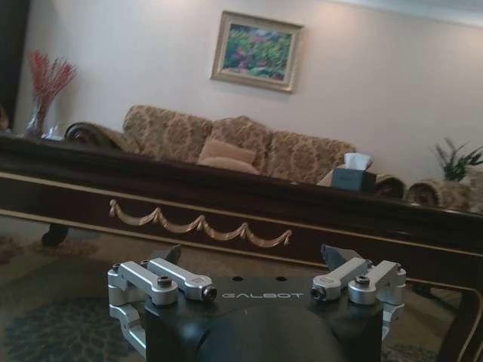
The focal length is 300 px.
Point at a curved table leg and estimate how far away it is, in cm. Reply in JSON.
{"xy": [53, 239], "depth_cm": 144.1}
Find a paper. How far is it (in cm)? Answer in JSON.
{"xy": [356, 161], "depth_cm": 112.8}
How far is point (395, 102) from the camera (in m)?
2.870
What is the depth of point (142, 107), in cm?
257.8
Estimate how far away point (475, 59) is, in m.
2.873
